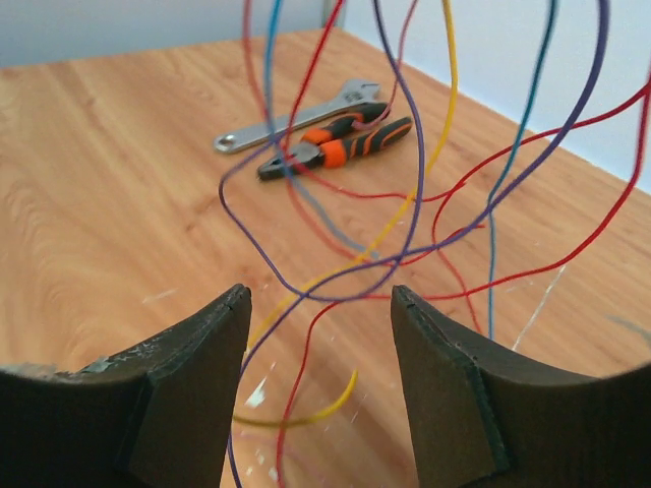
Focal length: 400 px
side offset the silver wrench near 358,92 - Right 5.1 centimeters.
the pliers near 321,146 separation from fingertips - 25.4 centimeters.
